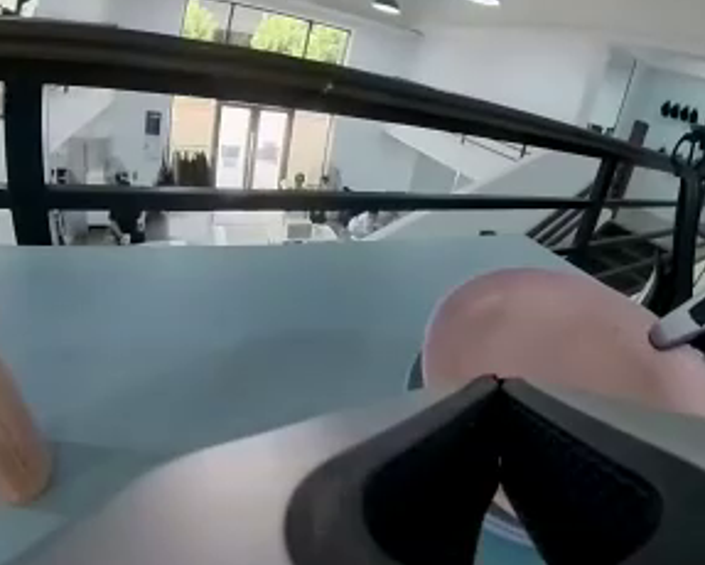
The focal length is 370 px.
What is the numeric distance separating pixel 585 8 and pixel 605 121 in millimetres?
1742

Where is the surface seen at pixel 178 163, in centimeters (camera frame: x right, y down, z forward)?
(-334.4, -205.0, 692.0)

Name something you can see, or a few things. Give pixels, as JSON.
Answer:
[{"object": "pink plate", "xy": [546, 327]}]

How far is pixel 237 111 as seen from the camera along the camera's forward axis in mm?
6703

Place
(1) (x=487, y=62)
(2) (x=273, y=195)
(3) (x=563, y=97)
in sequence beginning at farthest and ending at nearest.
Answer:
(1) (x=487, y=62) → (3) (x=563, y=97) → (2) (x=273, y=195)

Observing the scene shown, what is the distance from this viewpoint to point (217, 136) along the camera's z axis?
6812 millimetres

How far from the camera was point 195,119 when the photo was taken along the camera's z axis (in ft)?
22.13

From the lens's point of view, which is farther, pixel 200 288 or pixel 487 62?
pixel 487 62

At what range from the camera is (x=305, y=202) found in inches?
27.38

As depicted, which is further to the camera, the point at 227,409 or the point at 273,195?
the point at 273,195

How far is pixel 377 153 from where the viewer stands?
7190 millimetres

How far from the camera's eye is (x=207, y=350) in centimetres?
38.5

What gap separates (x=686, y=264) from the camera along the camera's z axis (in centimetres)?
81.8

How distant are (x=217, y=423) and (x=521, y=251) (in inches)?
23.90

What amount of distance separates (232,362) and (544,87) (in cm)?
546.3

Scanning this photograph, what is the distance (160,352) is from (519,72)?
5.75 meters

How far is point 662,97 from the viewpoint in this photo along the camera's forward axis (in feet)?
12.50

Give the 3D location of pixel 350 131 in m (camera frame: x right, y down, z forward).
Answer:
(-0.165, -2.945, 7.131)
